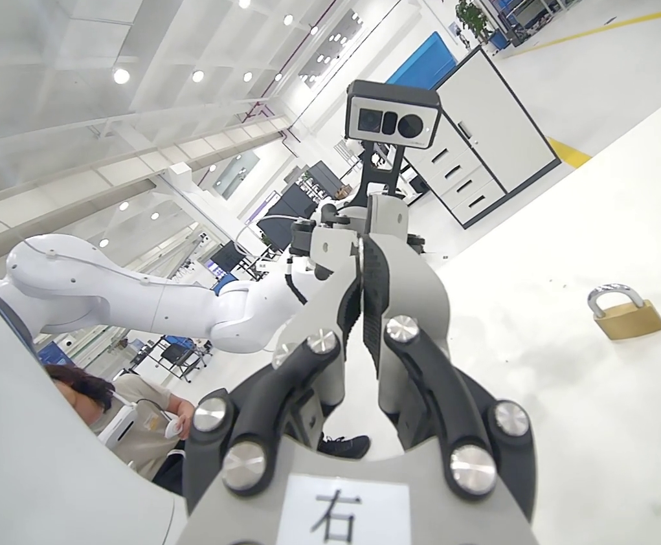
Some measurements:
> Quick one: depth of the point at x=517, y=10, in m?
Approx. 4.184m
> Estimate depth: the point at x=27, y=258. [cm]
Approx. 42.0cm
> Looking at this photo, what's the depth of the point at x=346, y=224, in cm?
Approx. 23.1cm
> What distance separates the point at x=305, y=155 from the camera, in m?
Approx. 5.585m
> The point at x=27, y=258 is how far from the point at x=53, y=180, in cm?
Approx. 433.7cm
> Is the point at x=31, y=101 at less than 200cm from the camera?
Nope
